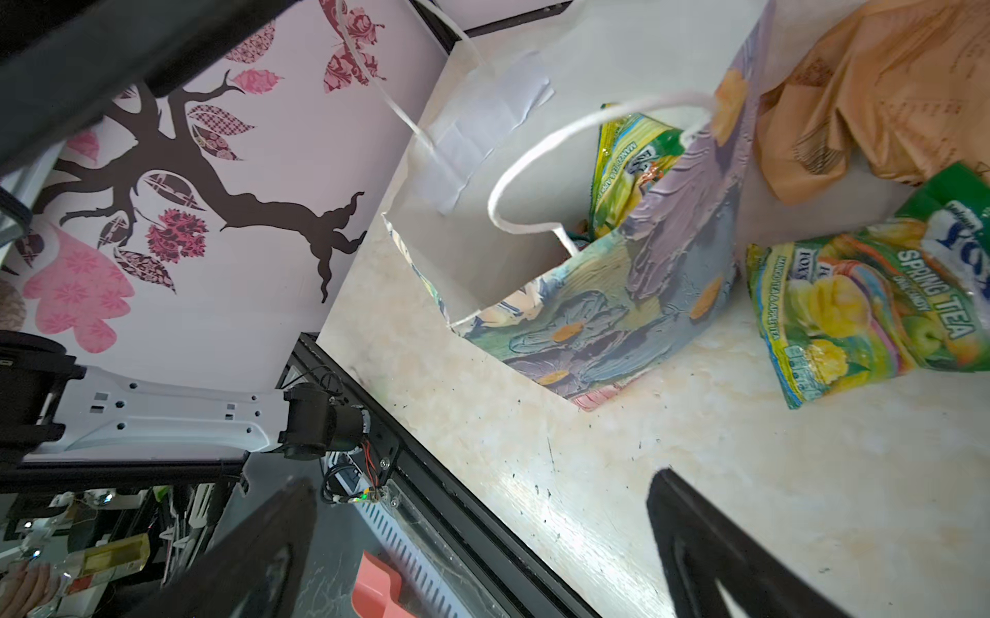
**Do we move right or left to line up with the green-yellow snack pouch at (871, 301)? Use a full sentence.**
Relative to the gripper, the green-yellow snack pouch at (871, 301) is on the right.

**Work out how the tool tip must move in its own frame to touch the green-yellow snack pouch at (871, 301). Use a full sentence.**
The TCP reaches the green-yellow snack pouch at (871, 301) after a tool-frame translation of 11.2 in to the right, 1.2 in down and 6.1 in forward.

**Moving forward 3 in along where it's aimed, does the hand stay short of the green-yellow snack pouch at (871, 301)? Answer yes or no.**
Yes

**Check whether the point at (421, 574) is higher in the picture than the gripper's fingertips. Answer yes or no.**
No.

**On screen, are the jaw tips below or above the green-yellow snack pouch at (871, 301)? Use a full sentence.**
In the photo, the jaw tips are below the green-yellow snack pouch at (871, 301).

